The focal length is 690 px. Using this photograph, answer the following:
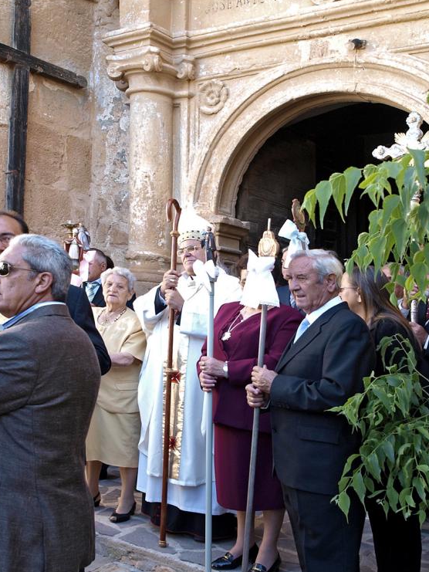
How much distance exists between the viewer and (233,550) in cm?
385

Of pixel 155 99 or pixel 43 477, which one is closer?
pixel 43 477

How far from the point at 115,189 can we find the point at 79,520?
5.26 m

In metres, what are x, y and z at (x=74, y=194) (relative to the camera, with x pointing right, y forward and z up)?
(-1.44, 7.14, 0.94)

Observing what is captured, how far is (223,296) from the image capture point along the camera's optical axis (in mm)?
4585

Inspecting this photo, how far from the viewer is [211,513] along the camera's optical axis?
4.00 meters

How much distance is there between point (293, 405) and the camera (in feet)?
9.18

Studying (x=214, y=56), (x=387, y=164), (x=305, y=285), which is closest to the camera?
(x=387, y=164)

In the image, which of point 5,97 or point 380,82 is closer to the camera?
point 380,82

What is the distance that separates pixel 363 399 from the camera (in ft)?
9.29

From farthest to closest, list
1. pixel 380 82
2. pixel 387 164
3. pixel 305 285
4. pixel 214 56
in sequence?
pixel 214 56
pixel 380 82
pixel 305 285
pixel 387 164

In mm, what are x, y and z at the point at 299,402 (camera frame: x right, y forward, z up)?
(344, 2768, -470)

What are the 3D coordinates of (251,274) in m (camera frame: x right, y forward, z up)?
(0.18, 3.30, 0.05)

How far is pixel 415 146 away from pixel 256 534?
267cm

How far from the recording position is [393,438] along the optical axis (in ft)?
8.22

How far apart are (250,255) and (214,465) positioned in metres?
1.48

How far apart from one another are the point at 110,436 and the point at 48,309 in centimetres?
271

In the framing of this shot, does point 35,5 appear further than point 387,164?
Yes

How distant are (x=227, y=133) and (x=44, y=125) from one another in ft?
6.22

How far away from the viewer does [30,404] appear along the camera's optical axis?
2.13 m

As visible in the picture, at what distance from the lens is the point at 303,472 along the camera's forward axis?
2789mm

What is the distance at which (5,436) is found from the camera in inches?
83.5

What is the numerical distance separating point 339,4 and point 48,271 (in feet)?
14.1
